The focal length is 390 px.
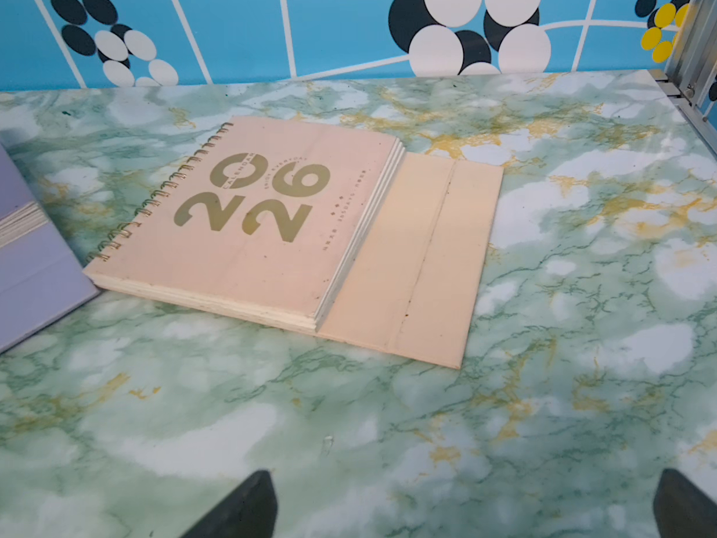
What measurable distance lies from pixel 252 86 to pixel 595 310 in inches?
13.73

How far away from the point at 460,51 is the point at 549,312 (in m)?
0.307

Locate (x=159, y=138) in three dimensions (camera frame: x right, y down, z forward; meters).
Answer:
(-0.149, -0.096, 0.353)

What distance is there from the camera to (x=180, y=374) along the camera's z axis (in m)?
0.217

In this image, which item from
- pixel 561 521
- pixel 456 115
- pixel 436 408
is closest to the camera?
pixel 561 521

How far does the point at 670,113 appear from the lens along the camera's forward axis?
28.8 centimetres

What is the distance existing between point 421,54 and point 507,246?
262mm

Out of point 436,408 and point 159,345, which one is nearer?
point 436,408

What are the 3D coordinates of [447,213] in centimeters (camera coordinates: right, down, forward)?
(6.1, -3.5, 25.6)

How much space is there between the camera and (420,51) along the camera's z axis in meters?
0.400

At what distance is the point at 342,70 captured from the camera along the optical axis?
422 mm

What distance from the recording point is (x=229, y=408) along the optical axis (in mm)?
200

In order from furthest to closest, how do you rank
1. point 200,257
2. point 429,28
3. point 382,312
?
point 429,28
point 200,257
point 382,312

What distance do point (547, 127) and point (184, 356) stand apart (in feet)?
0.968

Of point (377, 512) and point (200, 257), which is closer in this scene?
point (377, 512)

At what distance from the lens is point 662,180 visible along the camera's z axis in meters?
0.242

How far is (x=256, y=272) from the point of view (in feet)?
0.780

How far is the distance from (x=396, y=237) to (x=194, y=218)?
0.407 ft

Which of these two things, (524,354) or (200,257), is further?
(200,257)

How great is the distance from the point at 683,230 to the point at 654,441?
5.55 inches

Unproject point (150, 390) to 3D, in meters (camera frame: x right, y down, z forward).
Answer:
(-0.094, 0.054, 0.214)

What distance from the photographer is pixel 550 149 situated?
0.925ft

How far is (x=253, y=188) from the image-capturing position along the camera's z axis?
0.282 metres
